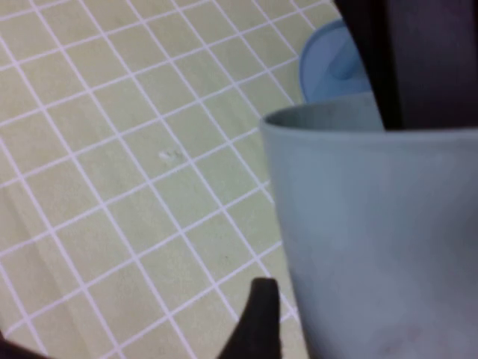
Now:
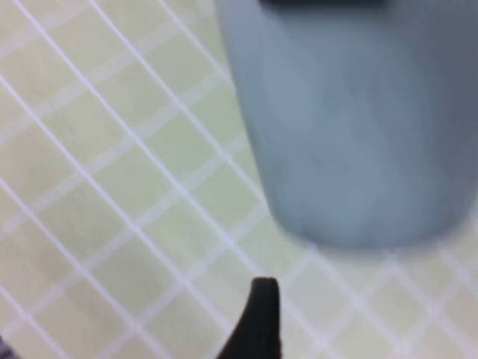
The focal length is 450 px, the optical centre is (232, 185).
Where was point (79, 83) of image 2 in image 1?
[174, 234]
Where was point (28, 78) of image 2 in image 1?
[134, 227]
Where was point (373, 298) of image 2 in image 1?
out of view
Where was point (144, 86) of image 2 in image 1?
[227, 241]
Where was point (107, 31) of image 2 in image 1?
[202, 193]
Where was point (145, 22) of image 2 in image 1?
[233, 188]
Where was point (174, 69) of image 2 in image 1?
[253, 229]
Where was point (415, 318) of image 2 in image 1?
out of view
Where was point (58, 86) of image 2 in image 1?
[157, 235]
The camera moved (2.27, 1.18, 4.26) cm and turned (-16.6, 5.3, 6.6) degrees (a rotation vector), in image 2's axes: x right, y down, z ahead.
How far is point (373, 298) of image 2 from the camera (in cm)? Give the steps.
Same point in image 1: out of view, so can't triangulate
Depth: about 32.8 cm
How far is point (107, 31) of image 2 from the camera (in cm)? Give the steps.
Same point in image 1: (202, 193)
Lens distortion: small
With the camera's turn undone = (202, 193) rotated by (16.6, -5.3, -6.6) degrees = (151, 65)
Shift in x = 151 - 107 = 44 px
Pixels from centre = 151 - 232 = -81 px
Depth = (focal length * move right - pixels from centre * move ahead) / shift = (450 * 2.27 - (-81) * 4.26) / 44 = (1021.5 - (-345.06)) / 44 = 1366.56 / 44 = 31.1 cm
